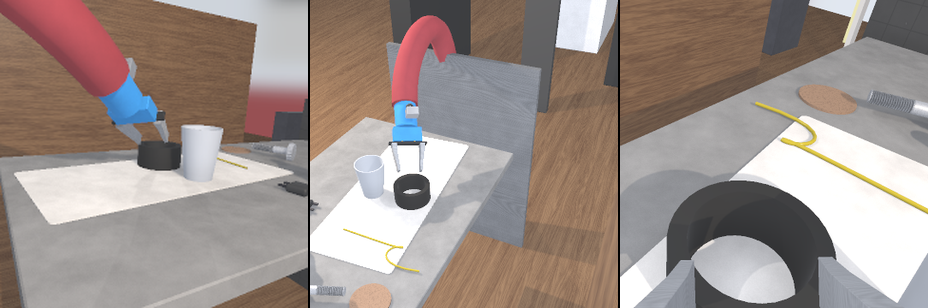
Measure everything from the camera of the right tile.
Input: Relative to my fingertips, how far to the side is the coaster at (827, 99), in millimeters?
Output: Right: 126 millimeters
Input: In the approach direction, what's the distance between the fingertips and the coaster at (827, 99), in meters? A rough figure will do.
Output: Approx. 0.32 meters
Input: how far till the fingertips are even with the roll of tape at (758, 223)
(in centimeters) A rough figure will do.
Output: Approx. 9 centimeters
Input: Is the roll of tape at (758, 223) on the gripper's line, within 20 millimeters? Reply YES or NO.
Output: YES
